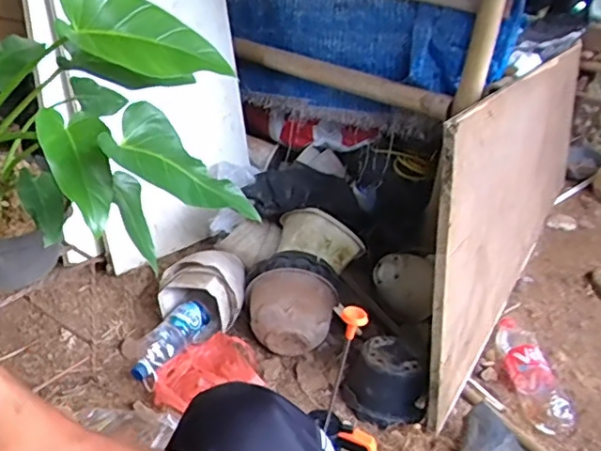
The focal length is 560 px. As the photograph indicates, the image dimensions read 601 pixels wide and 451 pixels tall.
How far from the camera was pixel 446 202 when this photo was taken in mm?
934

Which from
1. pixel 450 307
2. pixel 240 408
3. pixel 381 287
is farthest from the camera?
pixel 381 287

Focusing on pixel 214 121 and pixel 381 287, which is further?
pixel 214 121

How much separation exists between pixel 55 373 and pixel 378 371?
694mm

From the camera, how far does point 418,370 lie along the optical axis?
115.1cm

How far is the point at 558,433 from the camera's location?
3.910 feet

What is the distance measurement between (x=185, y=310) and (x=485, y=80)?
0.886 metres

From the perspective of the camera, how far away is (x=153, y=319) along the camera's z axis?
139.4 centimetres

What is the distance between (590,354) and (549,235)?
765 millimetres

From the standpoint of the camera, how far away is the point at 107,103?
1.010m

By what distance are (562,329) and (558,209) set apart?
1010mm

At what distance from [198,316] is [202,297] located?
0.149 feet

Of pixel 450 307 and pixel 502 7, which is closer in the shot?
pixel 450 307

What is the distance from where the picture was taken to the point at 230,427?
18.00 inches

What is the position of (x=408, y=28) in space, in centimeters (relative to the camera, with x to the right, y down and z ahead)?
(28.1, -51.6, 148.4)

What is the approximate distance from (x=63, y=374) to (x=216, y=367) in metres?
0.332

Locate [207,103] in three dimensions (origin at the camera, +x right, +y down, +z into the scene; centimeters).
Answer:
(-28.7, -37.3, 171.7)

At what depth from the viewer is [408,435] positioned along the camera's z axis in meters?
1.089

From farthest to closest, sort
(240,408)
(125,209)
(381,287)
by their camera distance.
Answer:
(381,287), (125,209), (240,408)

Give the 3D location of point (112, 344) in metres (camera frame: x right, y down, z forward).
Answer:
(-0.437, 0.276, 1.296)

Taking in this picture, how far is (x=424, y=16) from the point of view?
1.431 m

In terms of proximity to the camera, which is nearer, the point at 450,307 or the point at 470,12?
the point at 450,307

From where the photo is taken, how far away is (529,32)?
2568 millimetres
